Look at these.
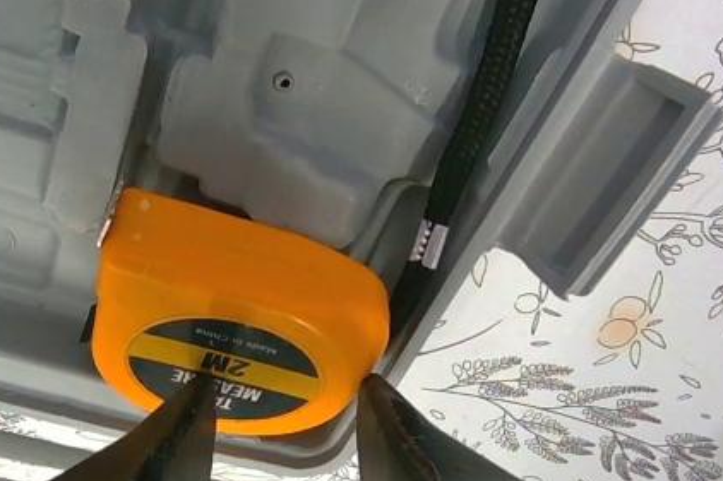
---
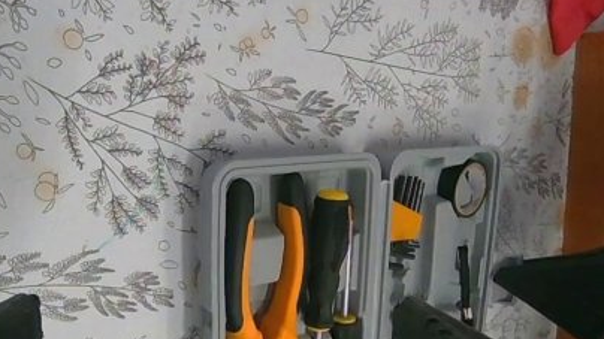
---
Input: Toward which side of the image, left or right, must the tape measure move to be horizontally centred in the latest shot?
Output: left
